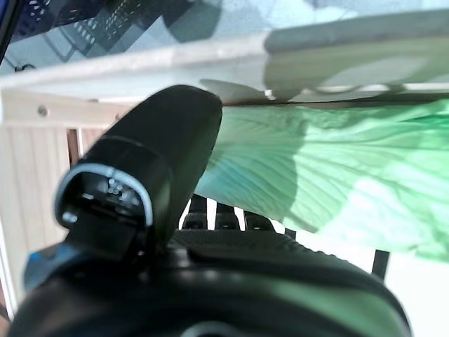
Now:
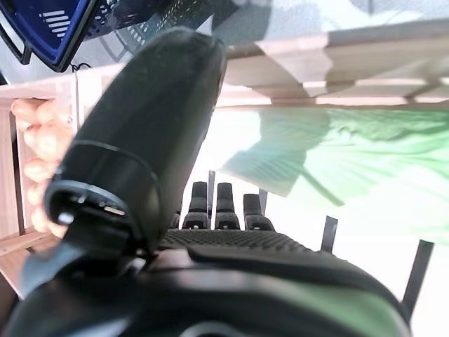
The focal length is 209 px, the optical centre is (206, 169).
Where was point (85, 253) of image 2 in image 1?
on the gripper
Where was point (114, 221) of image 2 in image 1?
on the gripper
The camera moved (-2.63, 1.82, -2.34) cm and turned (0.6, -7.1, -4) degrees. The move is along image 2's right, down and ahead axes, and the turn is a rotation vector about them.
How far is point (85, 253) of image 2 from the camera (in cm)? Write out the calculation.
In image 1: it moves with the camera, so can't triangulate
Depth ≈ 4.6 cm
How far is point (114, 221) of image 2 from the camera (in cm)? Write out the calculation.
In image 1: it moves with the camera, so can't triangulate
Depth ≈ 4.9 cm
